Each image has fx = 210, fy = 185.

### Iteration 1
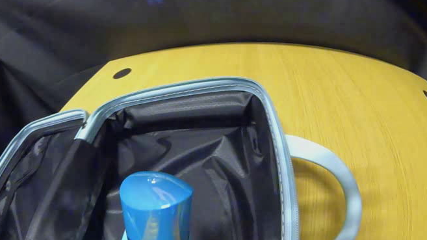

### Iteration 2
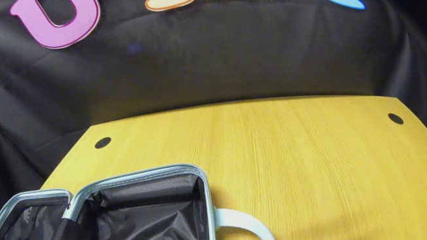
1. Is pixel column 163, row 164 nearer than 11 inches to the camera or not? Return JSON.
{"result": false}
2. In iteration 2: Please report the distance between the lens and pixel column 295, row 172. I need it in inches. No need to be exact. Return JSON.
{"result_in": 14}
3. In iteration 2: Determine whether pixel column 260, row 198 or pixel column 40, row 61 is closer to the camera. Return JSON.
{"result": "pixel column 260, row 198"}
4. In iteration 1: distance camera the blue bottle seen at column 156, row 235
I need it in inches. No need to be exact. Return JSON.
{"result_in": 3}
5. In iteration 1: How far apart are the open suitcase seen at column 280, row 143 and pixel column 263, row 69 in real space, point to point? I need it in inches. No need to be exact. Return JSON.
{"result_in": 11}
